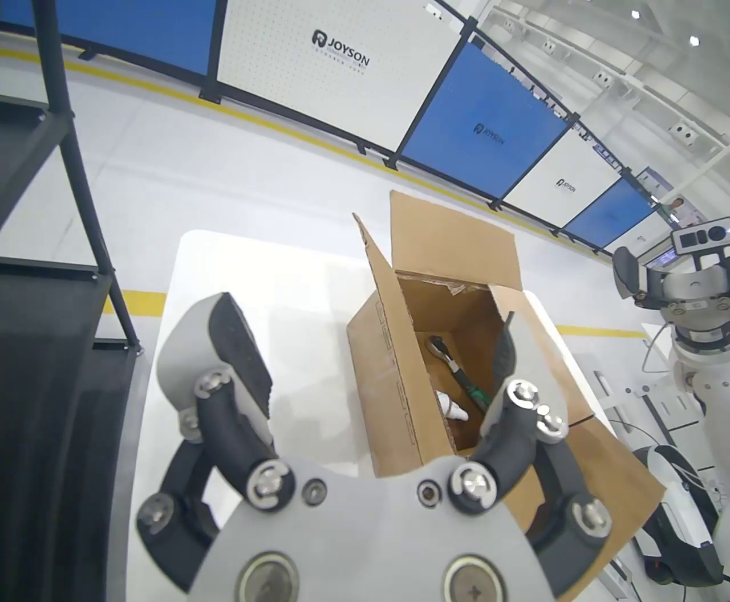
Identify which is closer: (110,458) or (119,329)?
(110,458)

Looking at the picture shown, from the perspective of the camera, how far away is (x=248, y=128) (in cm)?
182.4

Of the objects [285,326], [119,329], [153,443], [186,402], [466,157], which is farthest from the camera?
[466,157]

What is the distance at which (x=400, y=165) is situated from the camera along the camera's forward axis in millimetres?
2632

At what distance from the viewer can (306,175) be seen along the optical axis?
1825 millimetres

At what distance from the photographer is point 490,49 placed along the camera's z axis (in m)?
1.98

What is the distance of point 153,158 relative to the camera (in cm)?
129.4

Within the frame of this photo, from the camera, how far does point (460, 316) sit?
52.3 centimetres

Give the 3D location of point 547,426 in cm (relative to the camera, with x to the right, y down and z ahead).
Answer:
(5.2, 3.8, 7.9)

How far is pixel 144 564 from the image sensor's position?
0.22 metres

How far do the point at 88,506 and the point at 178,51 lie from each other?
7.611ft

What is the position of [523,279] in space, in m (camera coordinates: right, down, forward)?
(1.390, -0.199, 2.510)

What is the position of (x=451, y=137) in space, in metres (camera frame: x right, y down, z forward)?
(0.704, -1.466, 2.405)

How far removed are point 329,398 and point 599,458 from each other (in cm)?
35.5

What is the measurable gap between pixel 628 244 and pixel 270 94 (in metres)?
5.46

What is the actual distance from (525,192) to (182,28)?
3.35m

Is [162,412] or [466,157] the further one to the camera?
[466,157]

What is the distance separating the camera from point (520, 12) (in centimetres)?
432.0

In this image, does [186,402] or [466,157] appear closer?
[186,402]

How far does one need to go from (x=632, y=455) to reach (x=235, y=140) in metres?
2.20

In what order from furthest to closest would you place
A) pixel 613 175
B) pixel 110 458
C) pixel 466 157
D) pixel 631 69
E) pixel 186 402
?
pixel 631 69
pixel 613 175
pixel 466 157
pixel 110 458
pixel 186 402

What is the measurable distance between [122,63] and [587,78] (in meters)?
6.52

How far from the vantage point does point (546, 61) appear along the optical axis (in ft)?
14.59
